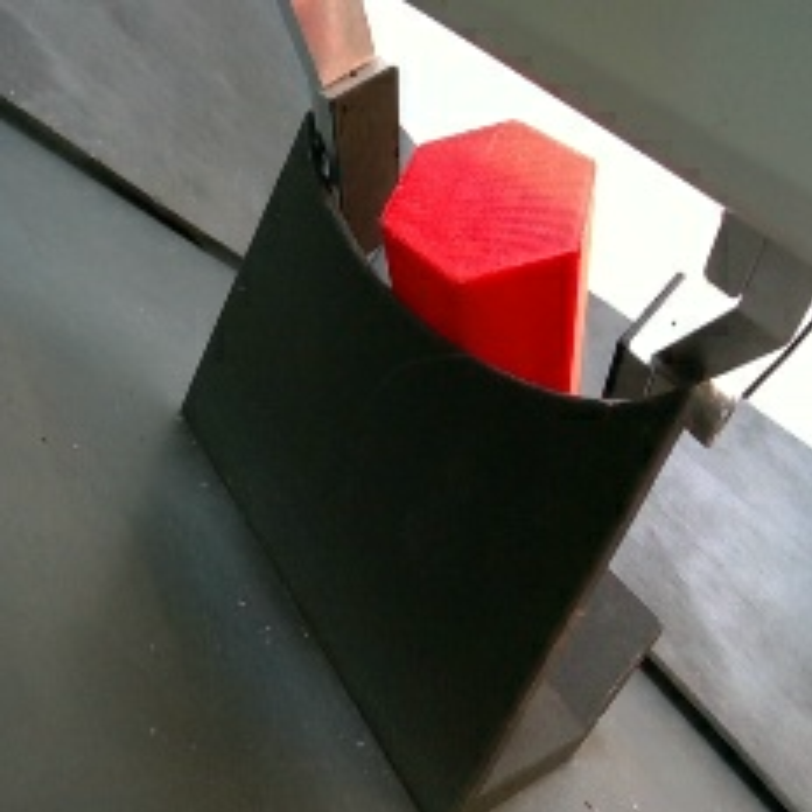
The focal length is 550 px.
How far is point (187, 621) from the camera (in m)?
0.099
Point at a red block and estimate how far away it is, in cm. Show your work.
Position in the image: (484, 232)
Edges: (388, 246), (587, 260)
Size in pixels = √((587 - 388)² + (260 - 246)²) = 199 px
Real size ≈ 4.3 cm
Distance from the camera = focal length × real size / size in pixels = 550 × 4.3 / 199 = 11.9 cm
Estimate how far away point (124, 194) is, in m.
0.320
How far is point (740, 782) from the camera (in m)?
0.257
